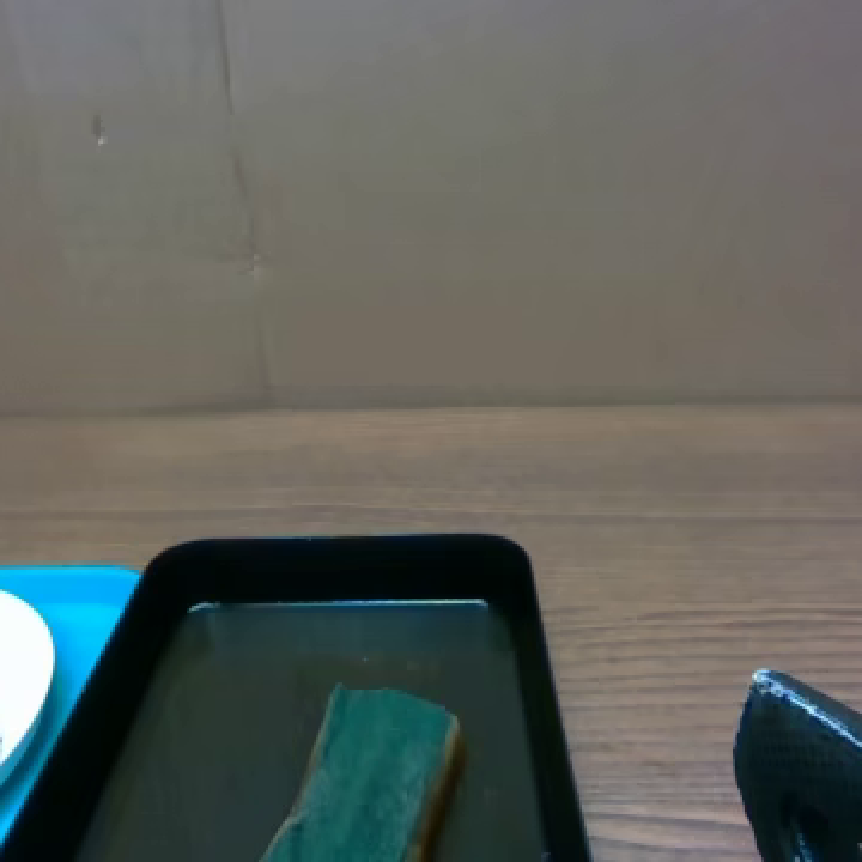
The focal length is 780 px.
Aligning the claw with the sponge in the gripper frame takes 0.1 in to the right and 6.1 in down.
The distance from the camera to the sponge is 10.9 in.
